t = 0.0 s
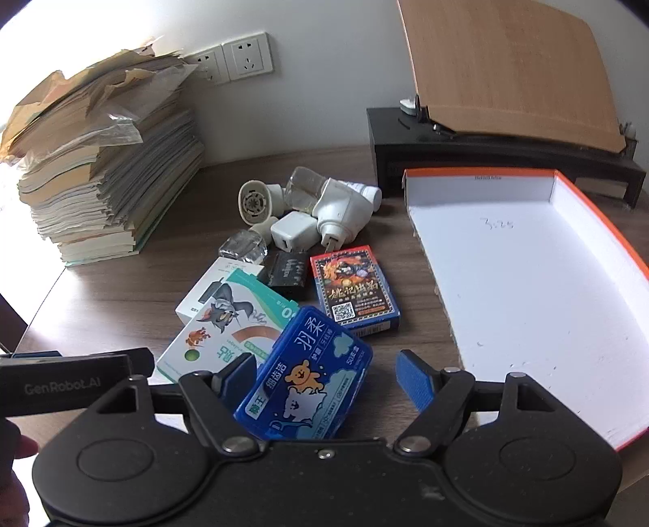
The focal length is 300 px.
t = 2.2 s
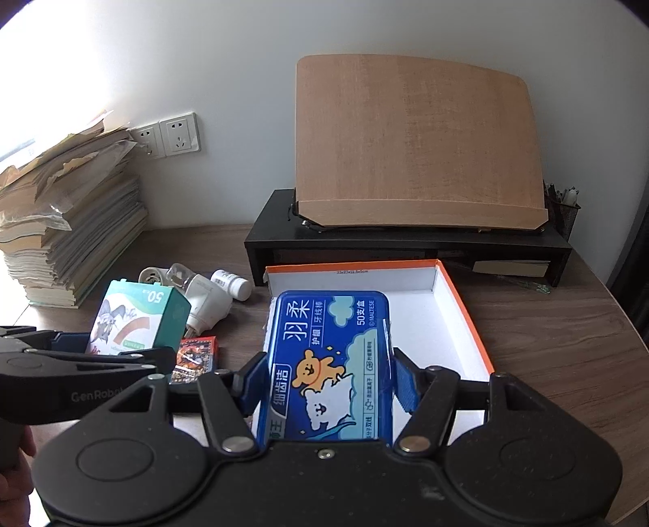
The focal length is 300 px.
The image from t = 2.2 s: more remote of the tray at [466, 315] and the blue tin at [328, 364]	the tray
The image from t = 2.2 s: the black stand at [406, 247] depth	37.7 cm
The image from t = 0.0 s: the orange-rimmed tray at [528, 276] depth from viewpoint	25.2 cm
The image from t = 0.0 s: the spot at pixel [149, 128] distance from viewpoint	39.1 cm
